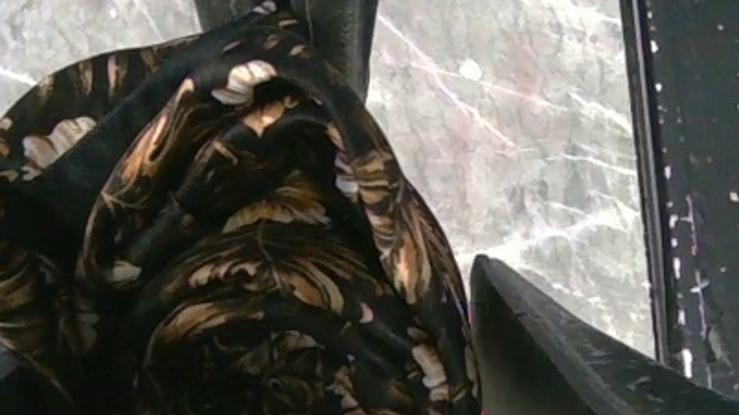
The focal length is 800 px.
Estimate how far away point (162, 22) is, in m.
0.400
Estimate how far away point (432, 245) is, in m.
0.098
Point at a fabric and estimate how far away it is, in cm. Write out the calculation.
Location: (210, 265)
Opposite edges: (46, 398), (451, 252)
Size in pixels = √((451 − 46)² + (398 − 252)²) = 431 px
Physical size ≈ 5.4 cm
Distance from the camera = focal length × physical size ÷ size in pixels = 800 × 5.4 ÷ 431 = 10.0 cm
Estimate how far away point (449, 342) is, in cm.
9.8
